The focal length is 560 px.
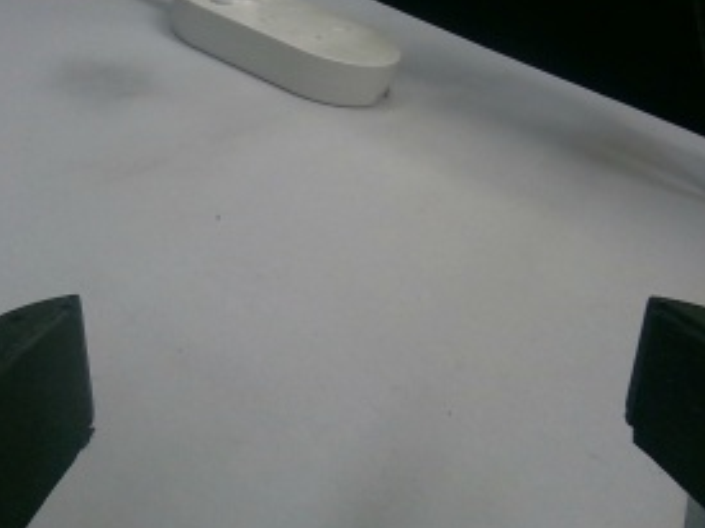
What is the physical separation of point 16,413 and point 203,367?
0.116 meters

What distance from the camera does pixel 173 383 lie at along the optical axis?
0.176 meters

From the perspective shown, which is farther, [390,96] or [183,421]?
[390,96]

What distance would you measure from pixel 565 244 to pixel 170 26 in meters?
0.310

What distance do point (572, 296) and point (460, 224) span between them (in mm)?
66

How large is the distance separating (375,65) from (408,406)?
24.5cm

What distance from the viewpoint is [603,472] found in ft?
0.654

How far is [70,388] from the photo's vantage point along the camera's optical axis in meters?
0.083

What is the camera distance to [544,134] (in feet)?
1.406

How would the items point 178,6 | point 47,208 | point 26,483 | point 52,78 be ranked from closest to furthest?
point 26,483 → point 47,208 → point 52,78 → point 178,6

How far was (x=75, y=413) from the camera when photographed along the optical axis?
0.278 ft

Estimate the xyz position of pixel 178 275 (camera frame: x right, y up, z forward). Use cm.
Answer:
(-6.8, -0.5, 21.3)

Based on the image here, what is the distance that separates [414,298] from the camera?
9.59 inches

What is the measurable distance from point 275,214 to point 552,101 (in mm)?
327

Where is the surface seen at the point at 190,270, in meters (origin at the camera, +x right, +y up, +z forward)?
(-0.065, -0.003, 0.217)

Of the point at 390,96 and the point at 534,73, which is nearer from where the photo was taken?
the point at 390,96

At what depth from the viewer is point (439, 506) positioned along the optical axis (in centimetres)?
17.0

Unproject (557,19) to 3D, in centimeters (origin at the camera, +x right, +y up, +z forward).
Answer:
(20.2, 24.3, 57.4)

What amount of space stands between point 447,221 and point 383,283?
0.071 metres

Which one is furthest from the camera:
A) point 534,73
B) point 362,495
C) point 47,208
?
point 534,73

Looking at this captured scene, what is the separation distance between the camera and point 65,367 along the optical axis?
0.267ft

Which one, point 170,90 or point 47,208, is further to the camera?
point 170,90

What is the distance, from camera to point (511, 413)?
0.681ft
